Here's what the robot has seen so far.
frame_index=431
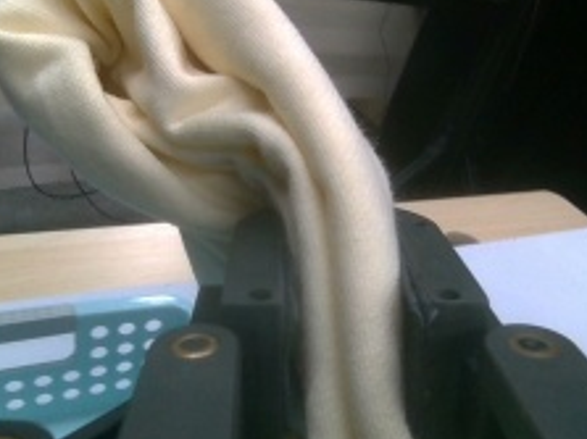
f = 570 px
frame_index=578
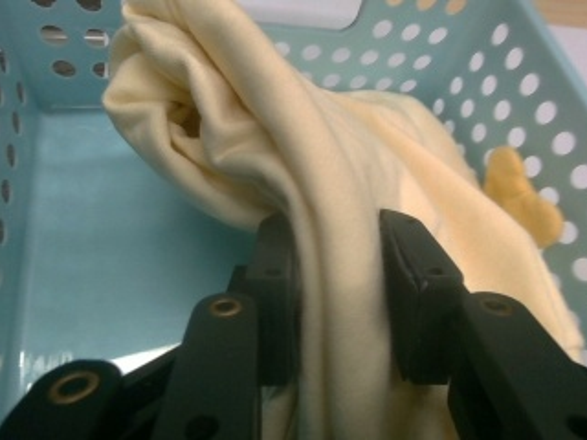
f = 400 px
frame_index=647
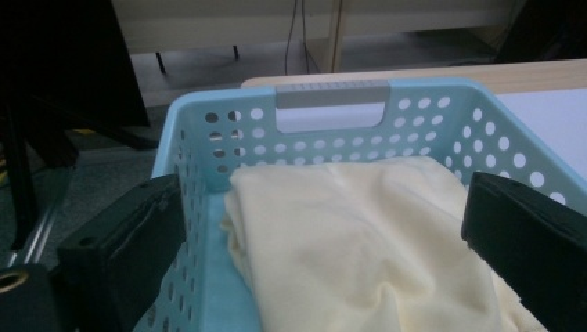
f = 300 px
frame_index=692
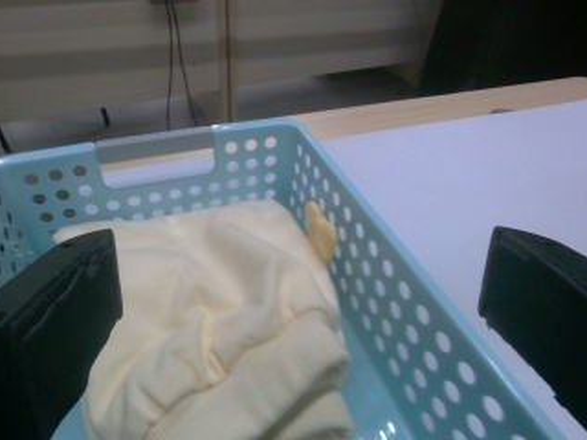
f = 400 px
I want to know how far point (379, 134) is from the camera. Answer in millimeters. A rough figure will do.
Maybe 459mm.

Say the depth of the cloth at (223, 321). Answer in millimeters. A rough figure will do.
I'd say 194mm.

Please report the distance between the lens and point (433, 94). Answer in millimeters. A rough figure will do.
That's 1646mm.

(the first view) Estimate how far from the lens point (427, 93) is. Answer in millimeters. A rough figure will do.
Depth: 1648mm.

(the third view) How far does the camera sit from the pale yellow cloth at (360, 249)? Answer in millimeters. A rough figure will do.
Approximately 155mm.

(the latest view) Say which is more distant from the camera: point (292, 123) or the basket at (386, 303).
Probably point (292, 123).

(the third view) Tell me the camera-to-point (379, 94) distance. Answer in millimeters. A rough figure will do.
206mm, roughly.

